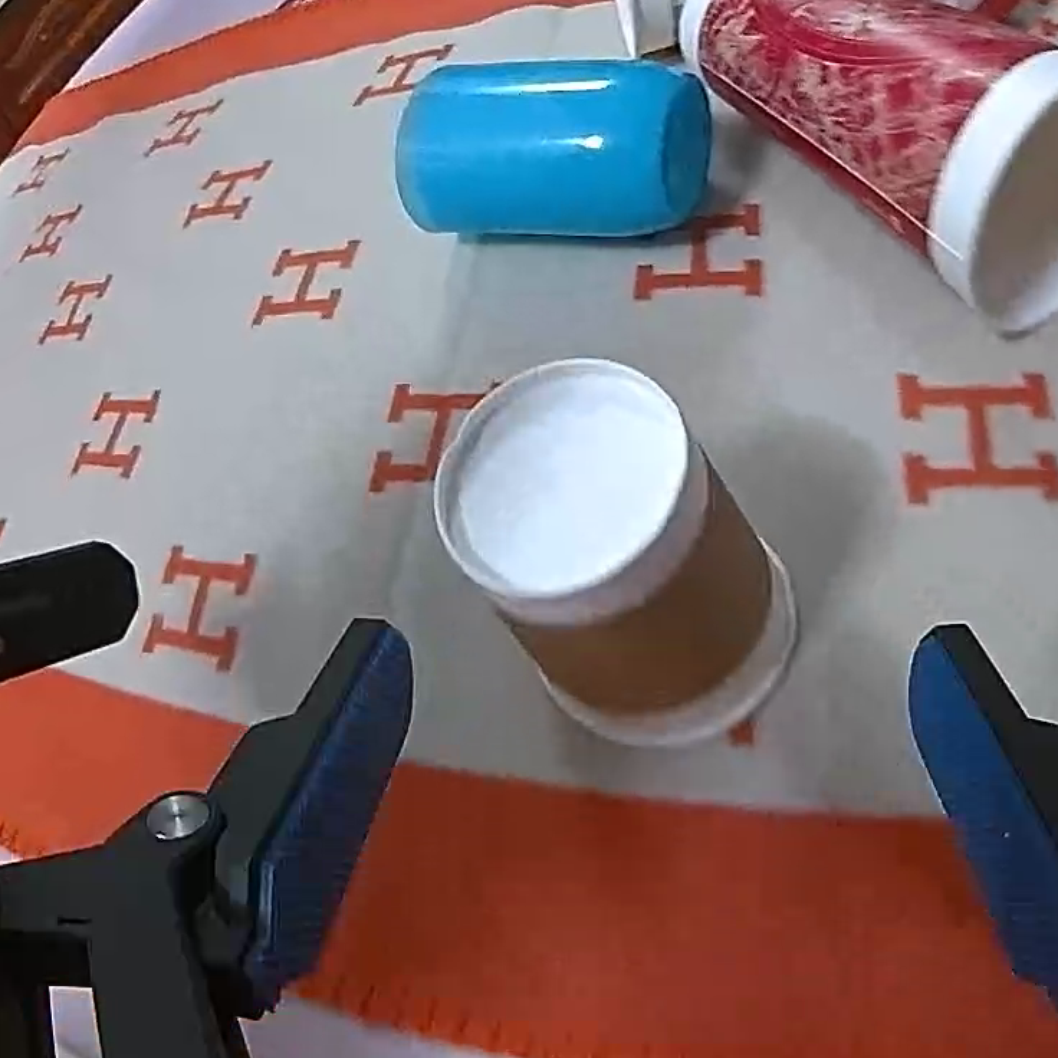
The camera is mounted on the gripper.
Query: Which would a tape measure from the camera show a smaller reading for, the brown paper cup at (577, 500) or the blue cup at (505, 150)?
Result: the brown paper cup
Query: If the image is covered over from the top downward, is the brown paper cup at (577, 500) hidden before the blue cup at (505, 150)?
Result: no
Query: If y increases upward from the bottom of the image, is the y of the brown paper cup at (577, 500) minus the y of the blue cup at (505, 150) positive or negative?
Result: negative
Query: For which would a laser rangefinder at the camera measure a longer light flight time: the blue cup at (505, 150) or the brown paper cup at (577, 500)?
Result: the blue cup
